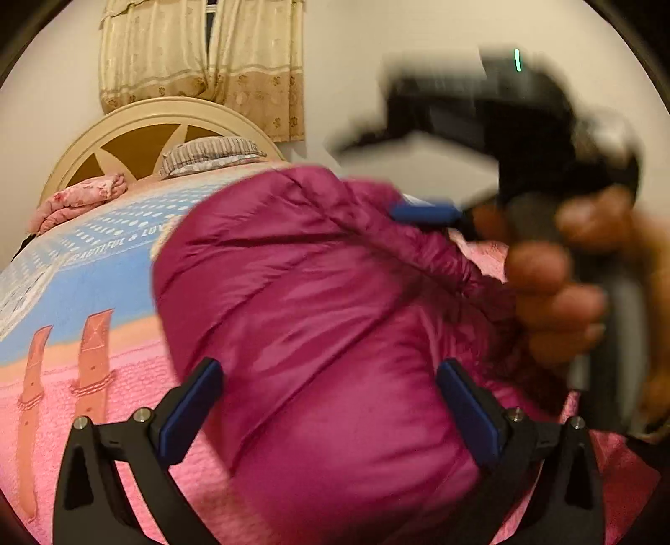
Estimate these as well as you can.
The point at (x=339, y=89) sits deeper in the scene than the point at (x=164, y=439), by 1.56 m.
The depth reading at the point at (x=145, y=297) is 0.27 m.
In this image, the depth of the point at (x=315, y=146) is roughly 1.82 m.
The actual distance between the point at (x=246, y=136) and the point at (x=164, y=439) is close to 1.81 m.
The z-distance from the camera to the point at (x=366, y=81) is 1.42 m.
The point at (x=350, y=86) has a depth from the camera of 1.55 m.
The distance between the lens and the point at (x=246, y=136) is 1.45 m.
